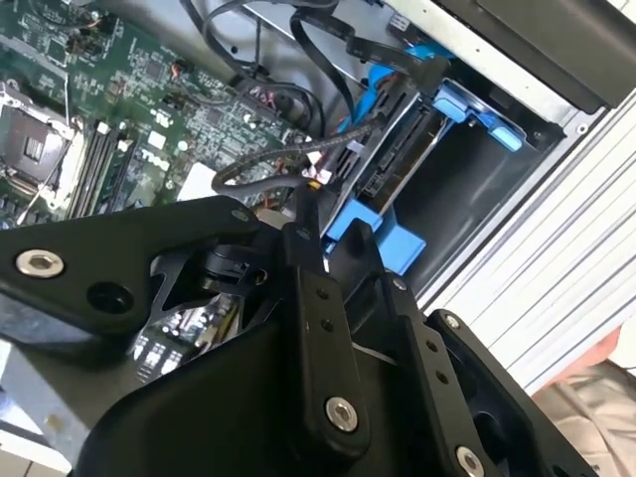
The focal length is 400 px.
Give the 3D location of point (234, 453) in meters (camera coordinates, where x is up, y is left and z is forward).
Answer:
(-0.033, 0.013, 0.060)

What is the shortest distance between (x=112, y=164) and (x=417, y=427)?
1.114 feet

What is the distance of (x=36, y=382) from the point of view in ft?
0.205

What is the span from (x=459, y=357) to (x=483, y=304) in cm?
33.6

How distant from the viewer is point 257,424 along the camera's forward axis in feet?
0.215

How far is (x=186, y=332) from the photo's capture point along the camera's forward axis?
434mm

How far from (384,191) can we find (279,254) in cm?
12.5

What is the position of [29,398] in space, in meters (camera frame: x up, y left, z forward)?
(-0.027, 0.047, 0.064)

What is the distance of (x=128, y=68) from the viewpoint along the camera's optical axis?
1.063ft

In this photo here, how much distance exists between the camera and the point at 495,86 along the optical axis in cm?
18.0

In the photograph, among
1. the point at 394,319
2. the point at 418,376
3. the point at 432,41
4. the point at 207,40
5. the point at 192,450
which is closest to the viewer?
the point at 192,450

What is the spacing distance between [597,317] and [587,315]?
0.011 meters

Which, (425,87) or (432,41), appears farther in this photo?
(432,41)

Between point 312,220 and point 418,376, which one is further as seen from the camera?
point 312,220

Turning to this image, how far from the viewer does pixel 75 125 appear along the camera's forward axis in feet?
1.130

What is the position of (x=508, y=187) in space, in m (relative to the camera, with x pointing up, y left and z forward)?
(0.026, -0.102, 0.208)

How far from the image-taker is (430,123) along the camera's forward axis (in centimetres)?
20.3

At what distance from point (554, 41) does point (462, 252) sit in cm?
10.7

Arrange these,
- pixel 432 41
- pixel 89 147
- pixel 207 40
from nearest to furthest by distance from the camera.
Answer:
pixel 432 41 → pixel 207 40 → pixel 89 147

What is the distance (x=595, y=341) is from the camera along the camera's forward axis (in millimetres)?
424

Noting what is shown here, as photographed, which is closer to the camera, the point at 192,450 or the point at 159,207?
the point at 192,450

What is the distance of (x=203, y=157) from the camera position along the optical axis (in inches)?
13.87

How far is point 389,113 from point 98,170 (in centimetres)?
26.6
